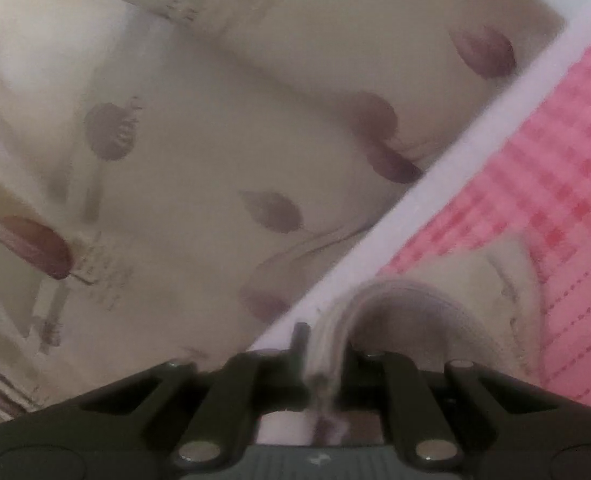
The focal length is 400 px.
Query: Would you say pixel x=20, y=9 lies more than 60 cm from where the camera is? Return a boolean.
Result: false
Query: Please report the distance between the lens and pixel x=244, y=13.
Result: 32.4 cm
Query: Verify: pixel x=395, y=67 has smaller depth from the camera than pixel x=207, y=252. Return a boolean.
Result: true
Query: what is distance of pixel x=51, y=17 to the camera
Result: 37.1 cm
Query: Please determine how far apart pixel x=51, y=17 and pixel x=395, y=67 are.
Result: 41.5 cm
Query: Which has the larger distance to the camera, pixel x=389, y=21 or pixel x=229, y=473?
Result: pixel x=389, y=21
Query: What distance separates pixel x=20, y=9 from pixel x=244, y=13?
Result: 32.6 cm
